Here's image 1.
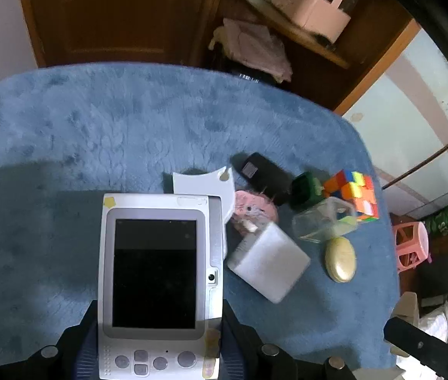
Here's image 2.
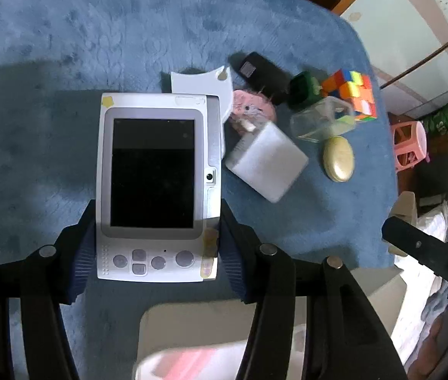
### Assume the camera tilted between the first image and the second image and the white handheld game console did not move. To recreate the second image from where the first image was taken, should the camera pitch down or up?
down

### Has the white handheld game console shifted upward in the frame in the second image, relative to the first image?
yes

